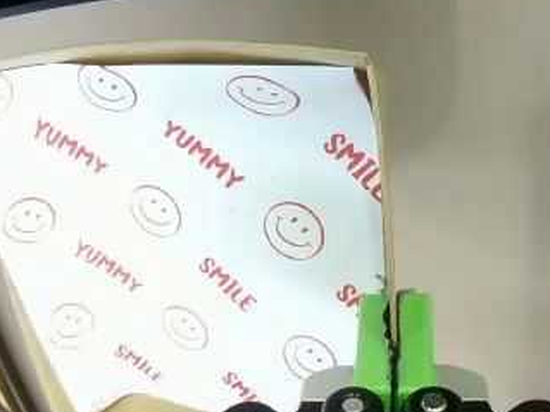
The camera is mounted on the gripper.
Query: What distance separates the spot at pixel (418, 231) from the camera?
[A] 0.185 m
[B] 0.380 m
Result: B
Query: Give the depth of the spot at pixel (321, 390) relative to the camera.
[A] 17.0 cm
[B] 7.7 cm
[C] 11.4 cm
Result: C
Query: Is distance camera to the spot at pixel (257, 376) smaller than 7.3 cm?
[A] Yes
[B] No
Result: B
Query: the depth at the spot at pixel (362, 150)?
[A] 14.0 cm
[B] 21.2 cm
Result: A
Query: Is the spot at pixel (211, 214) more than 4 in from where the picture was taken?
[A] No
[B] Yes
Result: B
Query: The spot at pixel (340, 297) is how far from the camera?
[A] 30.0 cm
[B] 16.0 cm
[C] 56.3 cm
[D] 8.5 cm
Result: B
